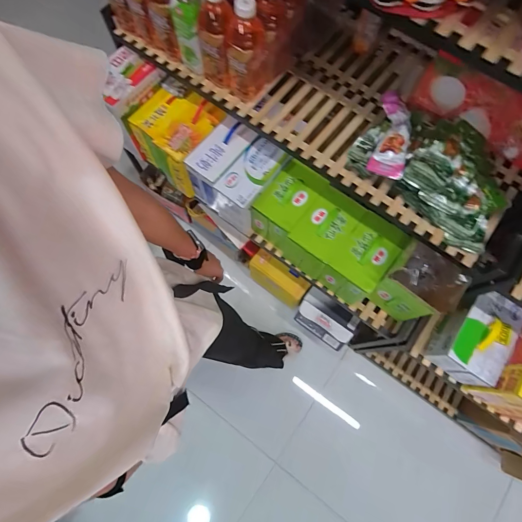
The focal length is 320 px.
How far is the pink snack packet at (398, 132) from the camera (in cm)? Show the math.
Opposite edges: (397, 95), (379, 176)
Real span ≈ 19.5 cm
Span in the image = √((397 - 379)² + (176 - 95)²) = 83 px
Distance from the camera = focal length · real span / span in the image = 320 · 19.5 / 83 = 75.2 cm
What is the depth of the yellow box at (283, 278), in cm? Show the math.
Opposite edges: (251, 258), (302, 297)
Real span ≈ 26.8 cm
Span in the image = √((302 - 251)² + (297 - 258)²) = 64 px
Distance from the camera = focal length · real span / span in the image = 320 · 26.8 / 64 = 134.0 cm
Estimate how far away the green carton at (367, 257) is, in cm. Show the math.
Opposite edges: (385, 220), (332, 291)
Real span ≈ 26.3 cm
Span in the image = √((385 - 332)² + (291 - 220)²) = 89 px
Distance from the camera = focal length · real span / span in the image = 320 · 26.3 / 89 = 94.6 cm
